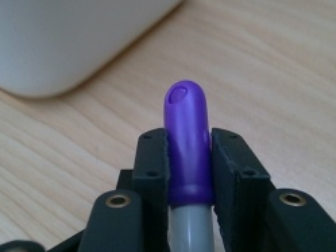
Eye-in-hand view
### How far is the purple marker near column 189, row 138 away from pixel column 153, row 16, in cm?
11.6

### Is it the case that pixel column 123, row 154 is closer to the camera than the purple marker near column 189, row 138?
No.

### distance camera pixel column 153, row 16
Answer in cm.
18.5

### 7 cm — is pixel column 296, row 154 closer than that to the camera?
No.

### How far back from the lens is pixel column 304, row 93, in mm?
170

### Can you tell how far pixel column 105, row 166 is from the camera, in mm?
139

